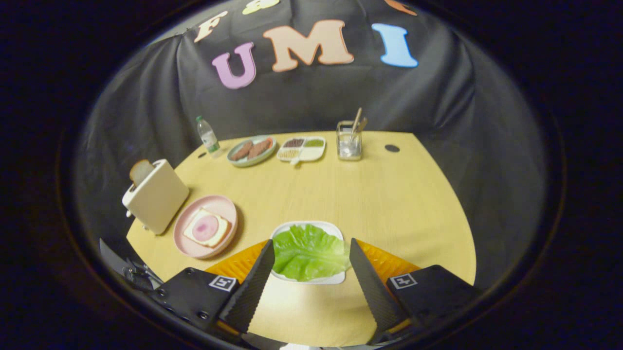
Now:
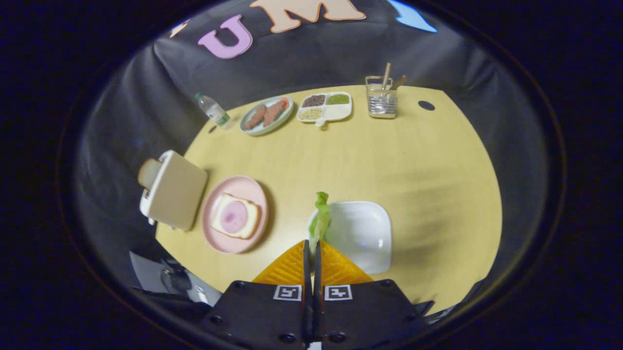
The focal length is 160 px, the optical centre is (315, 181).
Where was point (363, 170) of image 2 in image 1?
[324, 201]
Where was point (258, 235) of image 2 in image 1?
[222, 246]
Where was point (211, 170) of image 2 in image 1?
[194, 189]
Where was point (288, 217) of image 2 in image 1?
[253, 235]
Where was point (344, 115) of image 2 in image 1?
[316, 156]
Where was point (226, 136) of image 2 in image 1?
[213, 163]
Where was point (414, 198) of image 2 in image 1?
[369, 224]
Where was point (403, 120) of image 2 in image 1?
[367, 161]
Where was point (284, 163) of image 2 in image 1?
[258, 191]
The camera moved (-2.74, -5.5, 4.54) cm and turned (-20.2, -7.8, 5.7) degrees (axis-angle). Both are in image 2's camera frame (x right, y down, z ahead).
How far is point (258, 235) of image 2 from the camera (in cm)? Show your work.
Same point in image 1: (222, 246)
Lens distortion: too large to triangulate
Estimated depth ≈ 27.8 cm
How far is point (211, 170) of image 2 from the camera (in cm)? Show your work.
Same point in image 1: (194, 189)
Lens distortion: too large to triangulate
Estimated depth ≈ 45.9 cm
